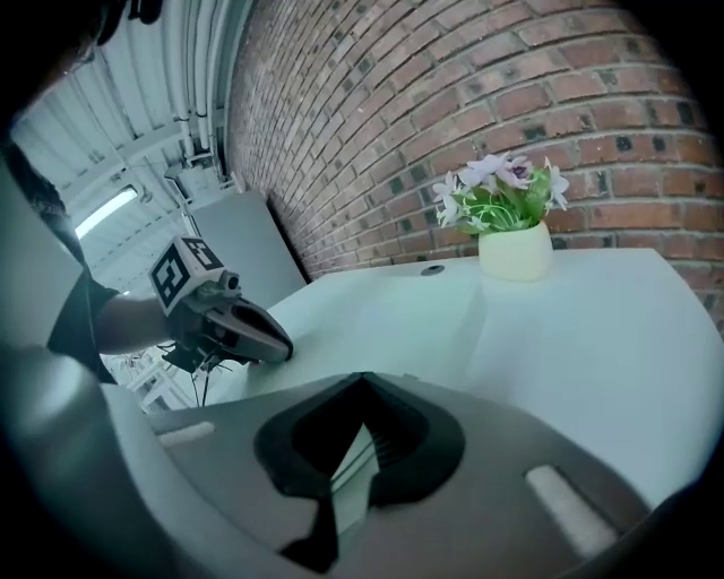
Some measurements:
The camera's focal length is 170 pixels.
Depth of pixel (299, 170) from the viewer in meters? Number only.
0.696
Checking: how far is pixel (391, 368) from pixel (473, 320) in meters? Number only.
0.122
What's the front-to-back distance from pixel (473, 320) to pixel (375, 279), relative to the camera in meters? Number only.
0.322
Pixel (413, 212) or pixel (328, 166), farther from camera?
pixel (328, 166)
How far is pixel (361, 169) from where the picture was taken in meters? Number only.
0.479
